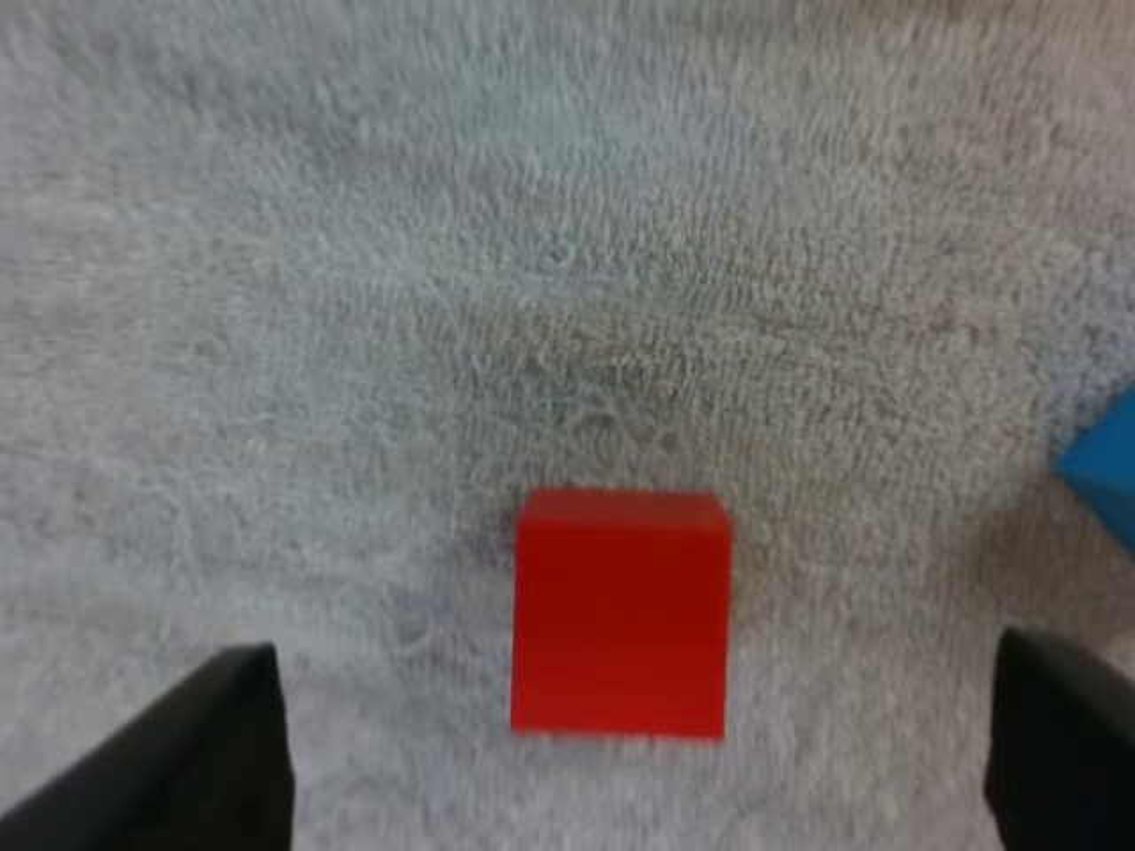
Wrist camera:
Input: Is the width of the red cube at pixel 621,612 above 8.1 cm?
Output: no
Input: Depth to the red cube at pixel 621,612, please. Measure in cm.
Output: 19.6
